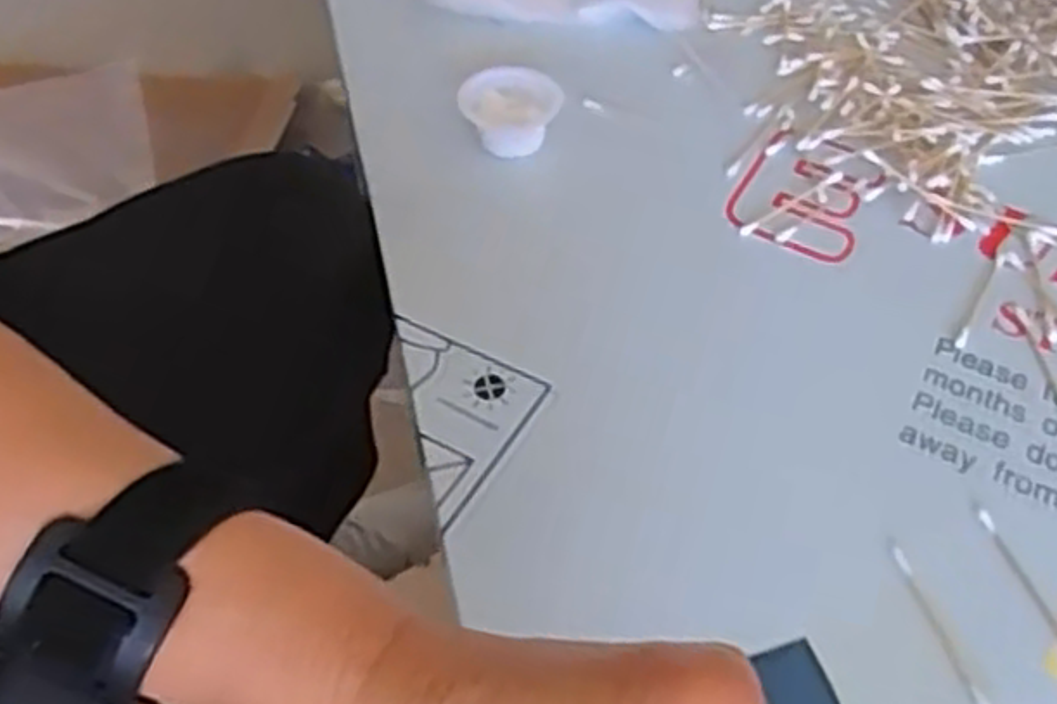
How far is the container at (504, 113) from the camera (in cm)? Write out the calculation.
Edges: (457, 103), (564, 103)
Physical size ≈ 5.9 cm
Size in pixels = 564 − 457 = 107 px
Focal length ≈ 1120 px
Depth = focal length × physical size ÷ size in pixels = 1120 × 5.9 ÷ 107 = 61.8 cm
